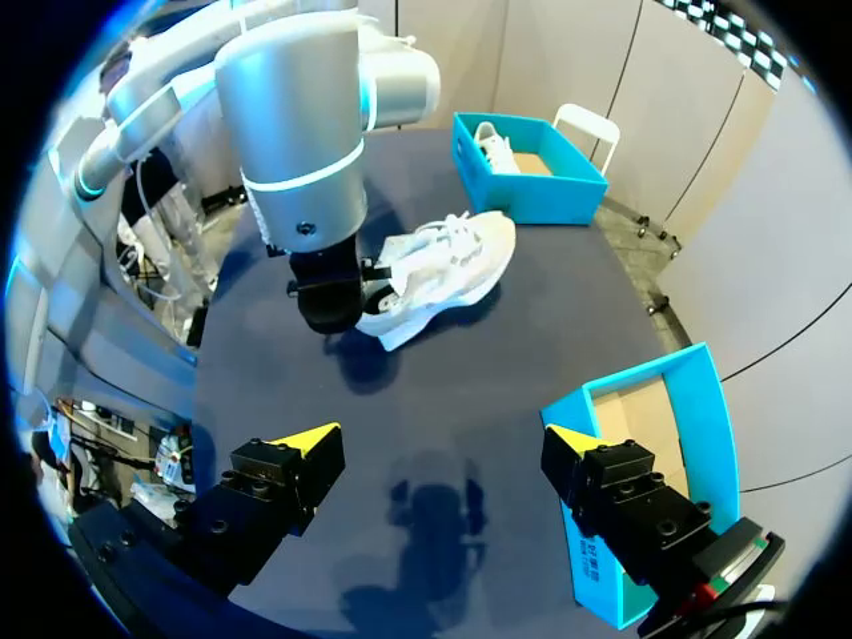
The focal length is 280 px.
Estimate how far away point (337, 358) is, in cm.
44.0
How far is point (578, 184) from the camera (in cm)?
50.6
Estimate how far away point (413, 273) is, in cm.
35.9
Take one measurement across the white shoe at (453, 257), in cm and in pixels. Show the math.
Physical span ≈ 23.9 cm
Edge pixels: (378, 301), (512, 224)
Span in the image = √((512 − 378)² + (301 − 224)²) = 155 px
